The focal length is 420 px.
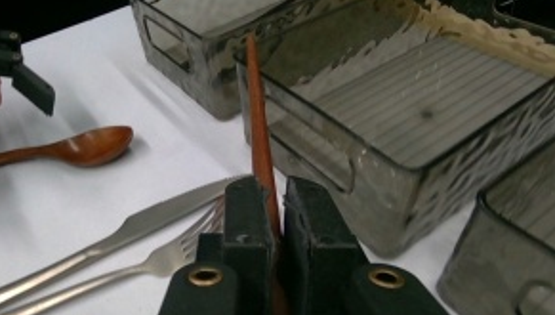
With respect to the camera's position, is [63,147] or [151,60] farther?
[151,60]

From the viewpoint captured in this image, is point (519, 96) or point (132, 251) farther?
point (519, 96)

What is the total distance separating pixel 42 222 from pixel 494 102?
36.1 centimetres

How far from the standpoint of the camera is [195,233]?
26.0 cm

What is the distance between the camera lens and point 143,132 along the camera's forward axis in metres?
0.350

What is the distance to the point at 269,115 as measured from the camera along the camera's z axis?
0.917 feet

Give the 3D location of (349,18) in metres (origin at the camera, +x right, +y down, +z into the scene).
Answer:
(0.056, -0.110, 0.342)

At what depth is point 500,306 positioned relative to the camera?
0.652 feet

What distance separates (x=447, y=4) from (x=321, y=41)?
0.159 m

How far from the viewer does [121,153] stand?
33.0cm

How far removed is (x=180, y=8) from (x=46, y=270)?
30.1 centimetres

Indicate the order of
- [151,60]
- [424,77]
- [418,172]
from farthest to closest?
[151,60]
[424,77]
[418,172]

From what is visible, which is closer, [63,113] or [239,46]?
[239,46]

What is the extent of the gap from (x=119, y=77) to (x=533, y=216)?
371mm

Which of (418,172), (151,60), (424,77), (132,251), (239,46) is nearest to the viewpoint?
(418,172)

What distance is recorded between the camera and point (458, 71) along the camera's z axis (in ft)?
1.277

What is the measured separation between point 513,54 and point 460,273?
26.5 centimetres

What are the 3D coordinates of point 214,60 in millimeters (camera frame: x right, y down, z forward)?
(-48, -73, 313)

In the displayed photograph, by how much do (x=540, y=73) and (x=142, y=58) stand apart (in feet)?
1.230

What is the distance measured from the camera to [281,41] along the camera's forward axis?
309 mm

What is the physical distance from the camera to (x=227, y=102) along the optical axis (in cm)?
34.5

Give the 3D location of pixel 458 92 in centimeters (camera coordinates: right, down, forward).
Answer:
(14.9, -5.3, 36.7)

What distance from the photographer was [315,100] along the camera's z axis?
369mm
